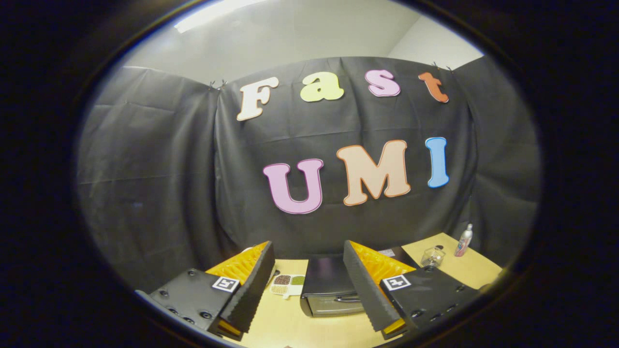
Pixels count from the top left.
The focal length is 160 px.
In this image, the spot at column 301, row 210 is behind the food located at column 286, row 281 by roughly 0.215 m.
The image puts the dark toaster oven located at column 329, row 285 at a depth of 0.339 m.
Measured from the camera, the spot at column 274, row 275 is 0.596 m away.
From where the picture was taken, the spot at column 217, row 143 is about 0.770 m away.
